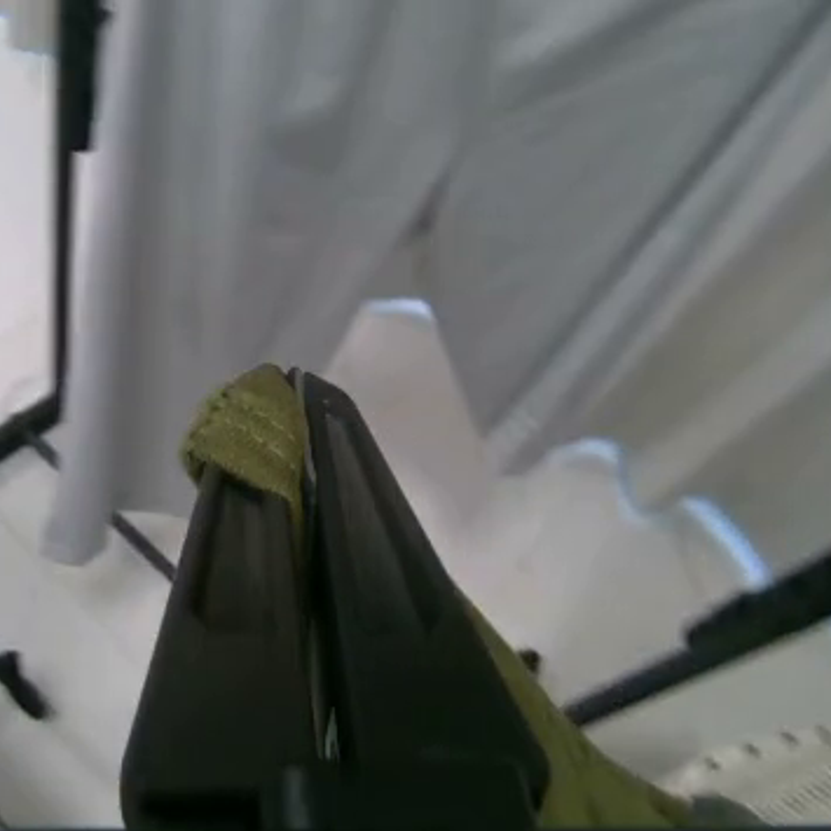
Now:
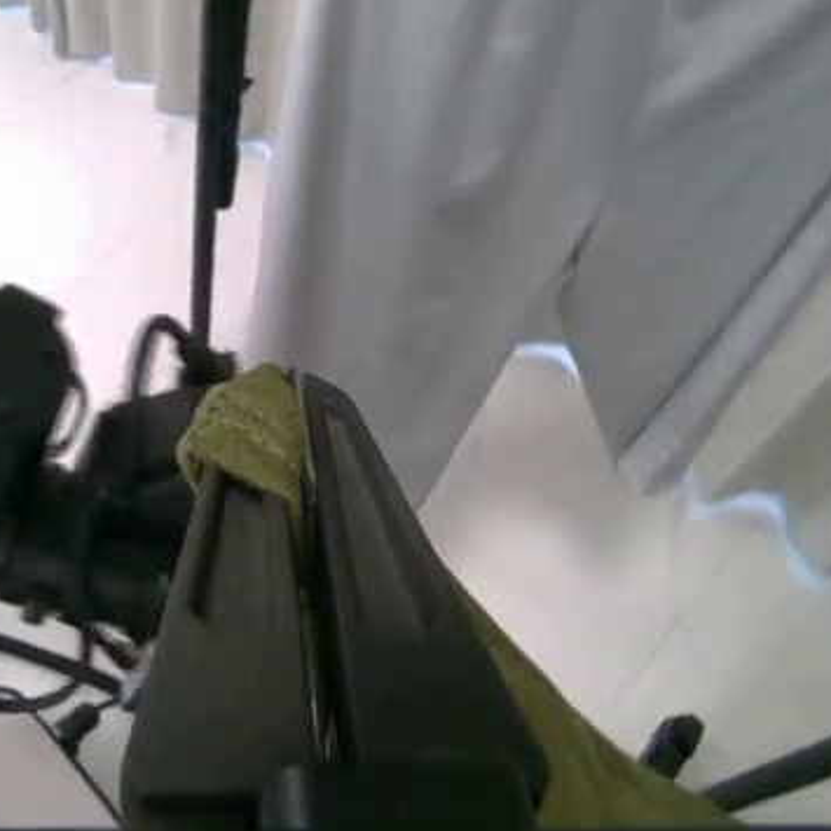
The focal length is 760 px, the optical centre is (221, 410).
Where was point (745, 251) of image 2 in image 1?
[587, 211]
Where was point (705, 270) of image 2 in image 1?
[551, 229]
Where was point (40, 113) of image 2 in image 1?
out of view
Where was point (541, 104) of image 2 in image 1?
[400, 51]
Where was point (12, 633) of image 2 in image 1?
out of view
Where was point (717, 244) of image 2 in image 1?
[562, 204]
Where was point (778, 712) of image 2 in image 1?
[604, 641]
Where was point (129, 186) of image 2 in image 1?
out of view
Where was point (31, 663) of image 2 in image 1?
out of view
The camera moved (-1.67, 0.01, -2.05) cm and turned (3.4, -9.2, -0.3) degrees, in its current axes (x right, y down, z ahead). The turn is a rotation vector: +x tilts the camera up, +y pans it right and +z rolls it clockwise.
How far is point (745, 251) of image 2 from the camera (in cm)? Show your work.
Same point in image 1: (587, 211)
Lens distortion: small
Corrected for the turn = (587, 211) rotated by (-3.4, 9.2, 0.3) degrees = (746, 244)
Parallax in y = 244 - 251 = -7 px, too small to triangulate
Depth ≈ 55.5 cm
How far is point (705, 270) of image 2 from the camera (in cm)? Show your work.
Same point in image 1: (551, 229)
Lens distortion: small
Corrected for the turn = (551, 229) rotated by (-3.4, 9.2, 0.3) degrees = (704, 264)
Parallax in y = 264 - 270 = -6 px, too small to triangulate
Depth ≈ 57.2 cm
